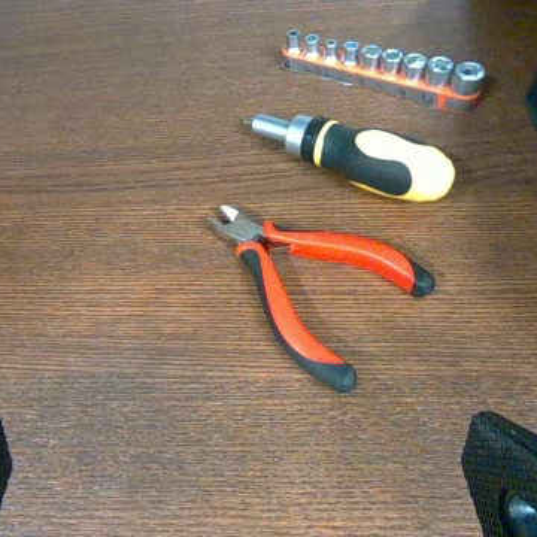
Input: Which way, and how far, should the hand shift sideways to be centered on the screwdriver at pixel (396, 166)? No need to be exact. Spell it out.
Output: right seven centimetres
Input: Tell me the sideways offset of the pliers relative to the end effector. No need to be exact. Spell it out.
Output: right five centimetres
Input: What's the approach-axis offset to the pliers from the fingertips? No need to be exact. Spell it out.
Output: thirteen centimetres
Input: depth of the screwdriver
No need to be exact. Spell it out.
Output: twenty-three centimetres
